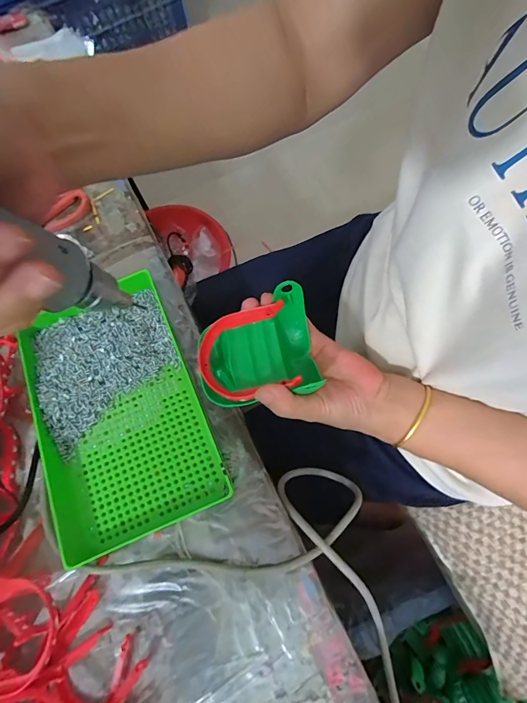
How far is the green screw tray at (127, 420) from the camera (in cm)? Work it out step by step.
Endpoints: (42, 313), (132, 542)
Physical size ≈ 24.3 cm
Size in the image = √((132 − 42)² + (542 − 313)²) = 246 px
Focal length ≈ 370 px
Depth = focal length × physical size / size in the image = 370 × 24.3 / 246 = 36.5 cm
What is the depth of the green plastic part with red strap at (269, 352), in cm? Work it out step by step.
Endpoints: (197, 364), (310, 335)
Physical size ≈ 9.8 cm
Size in the image = √((310 − 197)² + (364 − 335)²) = 117 px
Depth = focal length × physical size / size in the image = 370 × 9.8 / 117 = 31.0 cm
